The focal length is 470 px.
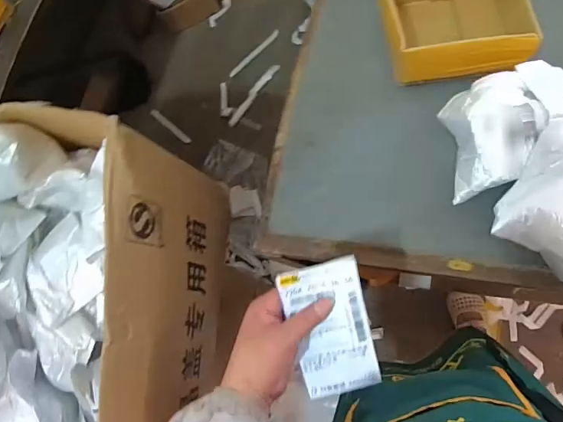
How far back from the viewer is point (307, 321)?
42.6cm

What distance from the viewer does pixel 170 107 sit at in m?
1.660

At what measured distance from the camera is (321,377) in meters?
0.450

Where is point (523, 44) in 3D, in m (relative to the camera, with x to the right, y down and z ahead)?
(0.315, -0.250, 0.571)

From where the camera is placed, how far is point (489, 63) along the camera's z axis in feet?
1.932

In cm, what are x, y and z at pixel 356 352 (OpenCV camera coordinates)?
(7.0, 13.7, 43.9)

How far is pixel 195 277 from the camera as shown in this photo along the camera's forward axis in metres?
0.668

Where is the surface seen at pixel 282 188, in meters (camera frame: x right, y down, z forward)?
(0.001, -0.031, 0.648)

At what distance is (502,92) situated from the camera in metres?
0.504

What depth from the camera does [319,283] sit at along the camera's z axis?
0.440 m

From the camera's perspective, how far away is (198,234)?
2.263ft

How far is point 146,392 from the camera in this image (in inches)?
20.29
